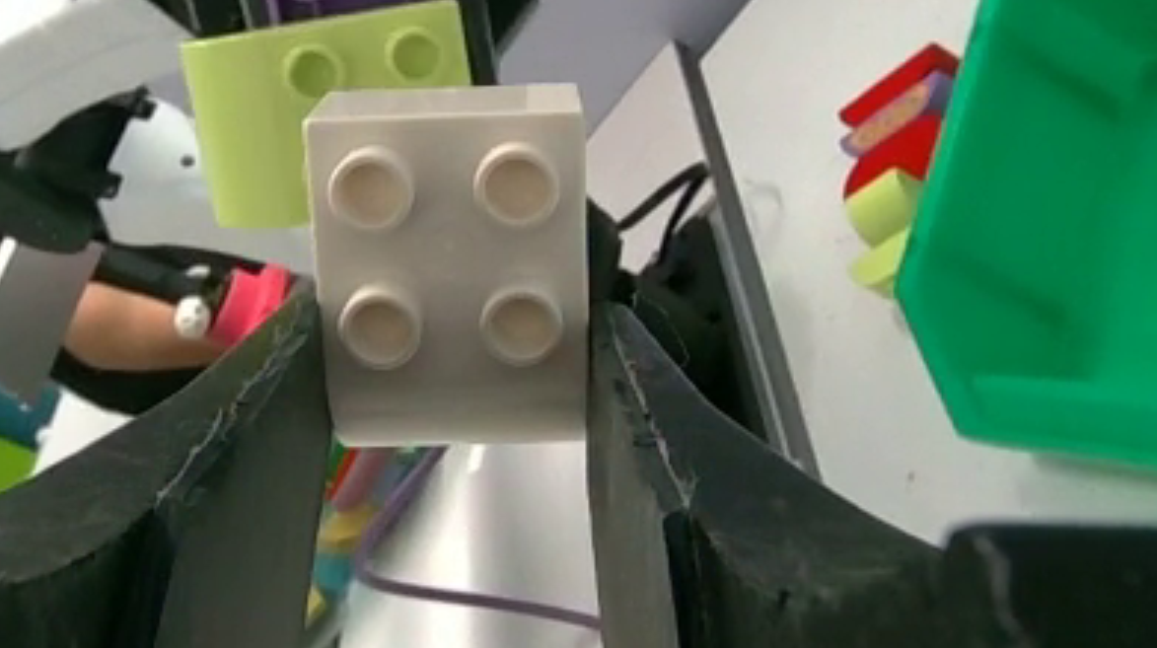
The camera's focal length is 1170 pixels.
[request] Printed on a clear overhead transparency and flipped over, which side of the yellow-green lego seen at (258,84) would the white lego seen at (442,187) show up on, left or right?
A: right
B: left
[reply] B: left
[request] If the yellow-green lego seen at (258,84) and the white lego seen at (442,187) traded places, would the white lego seen at (442,187) end up to the right or left of the yellow-green lego seen at (258,84)?
A: left
B: right
[reply] A: left
[request] Suppose a haze effect is added that grows stronger toward the bottom of the picture; which of the yellow-green lego seen at (258,84) or the white lego seen at (442,187) looks hazier?
A: the yellow-green lego
B: the white lego
[reply] B: the white lego
